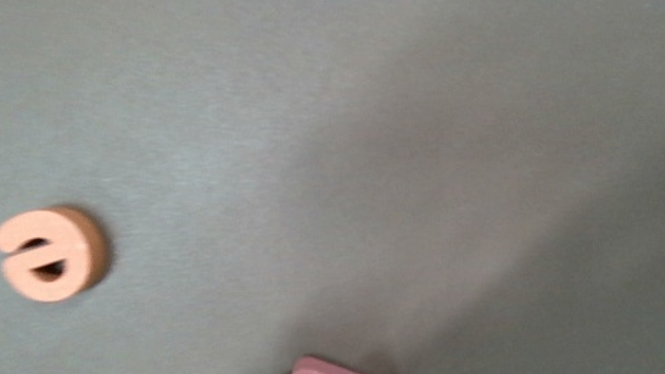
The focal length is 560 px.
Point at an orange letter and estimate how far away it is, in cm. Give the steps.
Position in the image: (58, 248)
Endpoints: (2, 267), (104, 240)
Size in the image = √((104 - 2)² + (267 - 240)²) = 106 px
Actual size ≈ 2.8 cm
Distance from the camera = focal length · actual size / size in the image = 560 · 2.8 / 106 = 14.8 cm
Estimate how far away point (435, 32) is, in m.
0.14
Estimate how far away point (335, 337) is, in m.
0.16
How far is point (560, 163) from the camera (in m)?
0.15
